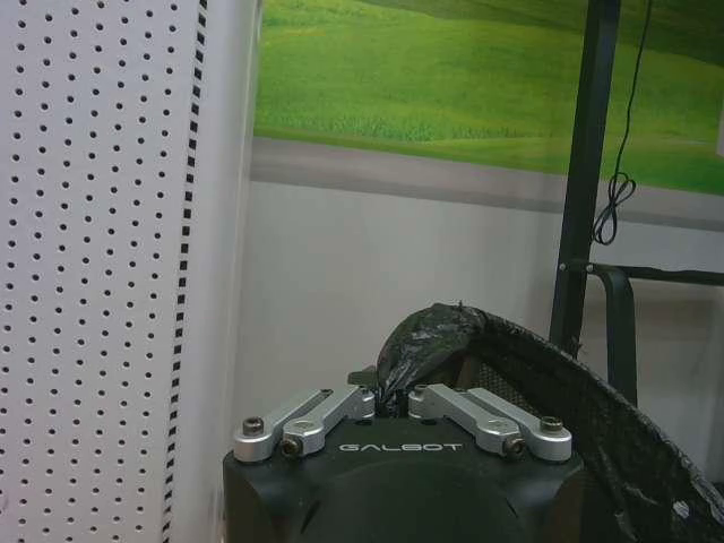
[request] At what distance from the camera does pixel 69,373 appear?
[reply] 34.8 cm
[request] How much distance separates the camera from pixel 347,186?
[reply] 90.2 cm
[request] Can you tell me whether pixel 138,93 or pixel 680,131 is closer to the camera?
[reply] pixel 138,93
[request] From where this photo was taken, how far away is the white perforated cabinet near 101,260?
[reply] 34.7 cm
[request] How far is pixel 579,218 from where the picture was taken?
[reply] 84.1 cm
